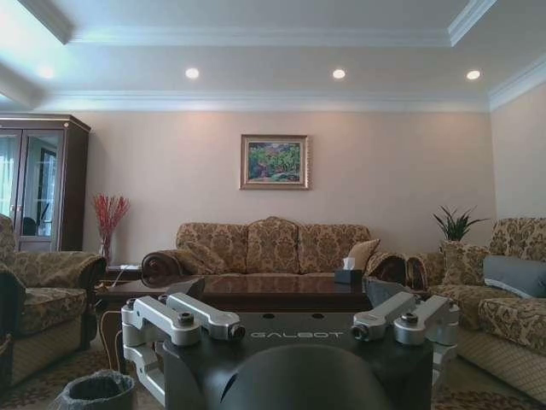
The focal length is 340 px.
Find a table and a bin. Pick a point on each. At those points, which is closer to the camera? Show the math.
Table: pixel (257, 291), depth: about 174.6 cm
Bin: pixel (96, 392), depth: about 124.5 cm
Compare the depths: 124.5 < 174.6
Closer: bin
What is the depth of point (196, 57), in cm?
326.1
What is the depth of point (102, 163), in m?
3.949
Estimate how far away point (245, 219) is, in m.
3.879
